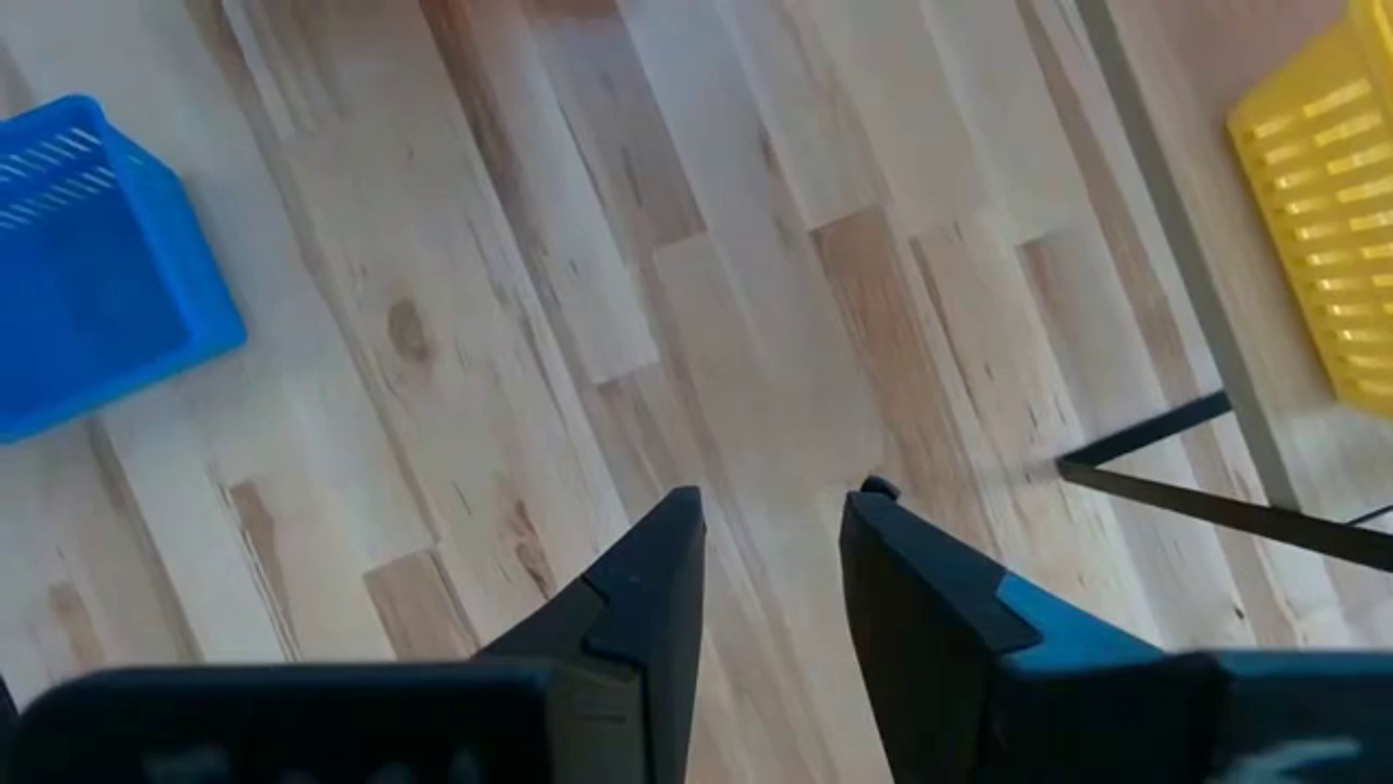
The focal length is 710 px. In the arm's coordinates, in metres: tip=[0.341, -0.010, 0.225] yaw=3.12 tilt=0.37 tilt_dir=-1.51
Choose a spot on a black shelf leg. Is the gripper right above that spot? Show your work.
Black shelf leg: at (1219, 512)
Going straight down, the gripper lands at: (747, 436)
Offset right in the picture: about 0.153 m
Offset up in the picture: about -0.019 m
Picture right, in the arm's axes = (cos(yaw), sin(yaw)) = (cos(3.12), sin(3.12)) = (-1.000, 0.022)
Picture up, in the arm's axes = (-sin(yaw), cos(yaw)) = (-0.022, -1.000)
Move = offset right * picture right + offset up * picture up = 0.153 * (-1.000, 0.022) + (-0.019) * (-0.022, -1.000) = (-0.153, 0.022) m
Target = tip + move = (0.341, -0.010) + (-0.153, 0.022) = (0.188, 0.012) m
Distance to move = sqrt((-0.153)^2 + 0.022^2) = 0.155 m
Lined up (within 0.02 m)? 0.155 >= 0.02, so no
